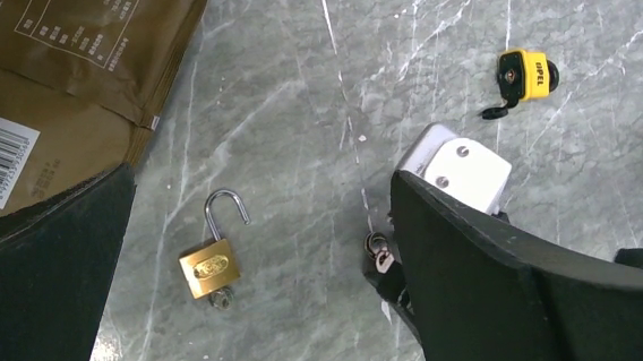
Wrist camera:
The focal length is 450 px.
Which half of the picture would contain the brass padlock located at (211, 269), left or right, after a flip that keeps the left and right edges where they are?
left
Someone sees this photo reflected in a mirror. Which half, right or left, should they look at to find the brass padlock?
right
